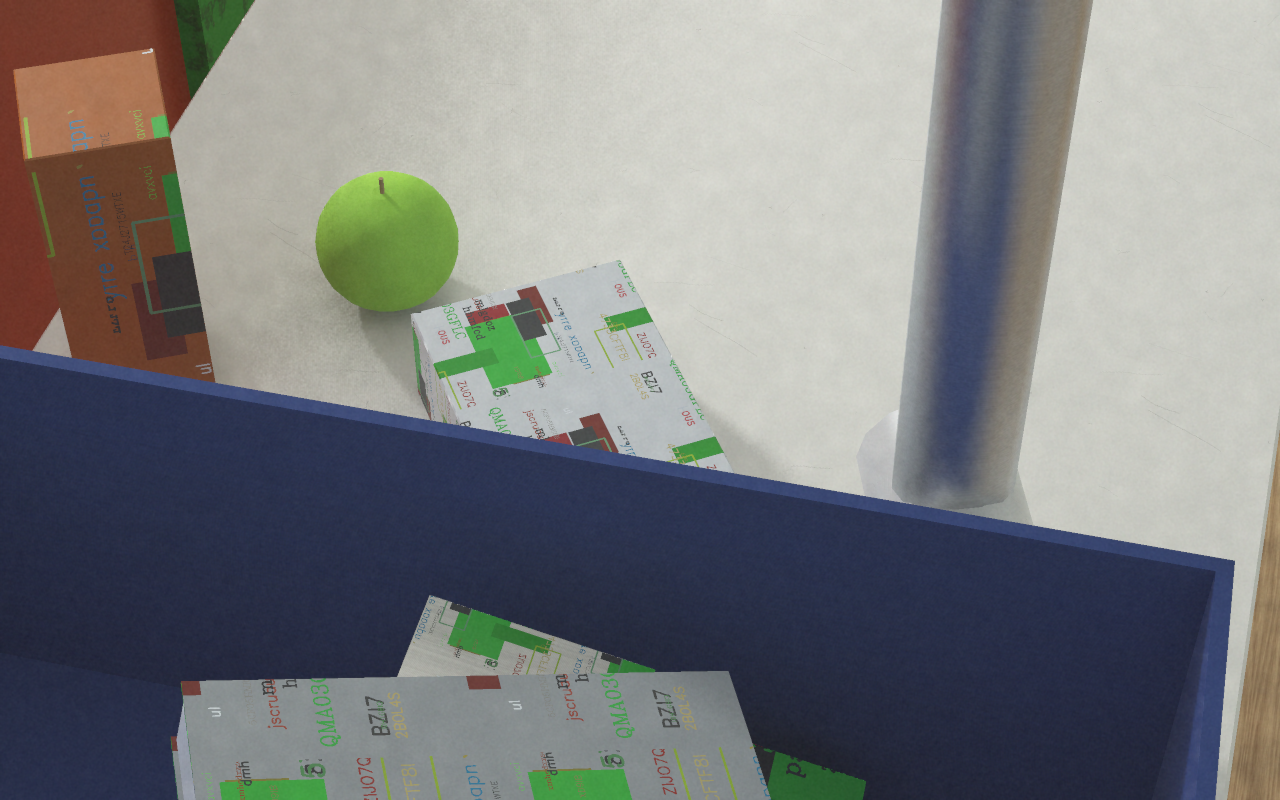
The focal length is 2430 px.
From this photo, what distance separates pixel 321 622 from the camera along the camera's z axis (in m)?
1.10

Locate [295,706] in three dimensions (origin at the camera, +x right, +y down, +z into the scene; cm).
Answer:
(-12.7, 11.3, 89.3)

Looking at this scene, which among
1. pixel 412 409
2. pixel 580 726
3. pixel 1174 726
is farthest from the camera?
pixel 412 409

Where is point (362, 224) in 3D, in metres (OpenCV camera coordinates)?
(-0.148, -0.094, 1.294)

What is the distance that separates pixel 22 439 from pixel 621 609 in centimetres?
27.0

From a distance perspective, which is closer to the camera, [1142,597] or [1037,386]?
[1142,597]

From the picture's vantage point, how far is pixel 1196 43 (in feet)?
4.94

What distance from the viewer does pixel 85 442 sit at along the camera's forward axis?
1.04 meters

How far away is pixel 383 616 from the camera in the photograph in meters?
1.08

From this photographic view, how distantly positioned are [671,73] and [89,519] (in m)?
0.54

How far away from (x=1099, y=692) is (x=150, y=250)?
512mm

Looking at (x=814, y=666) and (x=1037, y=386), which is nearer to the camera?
(x=814, y=666)

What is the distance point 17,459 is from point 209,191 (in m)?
0.38

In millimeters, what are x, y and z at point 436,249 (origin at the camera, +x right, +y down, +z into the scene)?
(-109, -81, 1304)

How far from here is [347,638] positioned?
43.42 inches

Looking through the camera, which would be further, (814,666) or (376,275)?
(376,275)

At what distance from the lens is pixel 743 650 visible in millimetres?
1042

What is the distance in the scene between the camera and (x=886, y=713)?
3.448 ft

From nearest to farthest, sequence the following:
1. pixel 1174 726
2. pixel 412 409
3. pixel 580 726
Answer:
pixel 580 726
pixel 1174 726
pixel 412 409

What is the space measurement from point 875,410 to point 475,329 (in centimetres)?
21.9

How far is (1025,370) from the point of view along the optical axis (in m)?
1.03

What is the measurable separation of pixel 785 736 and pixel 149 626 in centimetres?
30.2

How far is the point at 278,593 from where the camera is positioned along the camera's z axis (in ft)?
3.58
